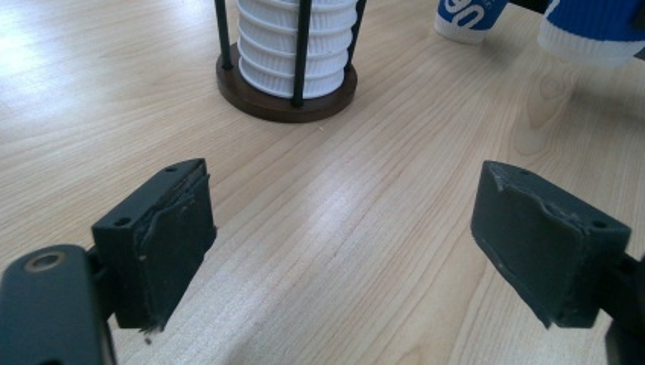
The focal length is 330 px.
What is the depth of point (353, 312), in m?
0.149
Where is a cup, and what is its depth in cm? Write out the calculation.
Position in the image: (466, 17)
Edge pixels: (434, 22), (495, 22)
Size in pixels = 495 - 434 = 61 px
Actual size: about 6.0 cm
Distance = focal length * actual size / size in pixels = 330 * 6.0 / 61 = 32.5 cm
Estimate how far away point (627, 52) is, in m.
0.206
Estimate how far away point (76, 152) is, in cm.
18.7
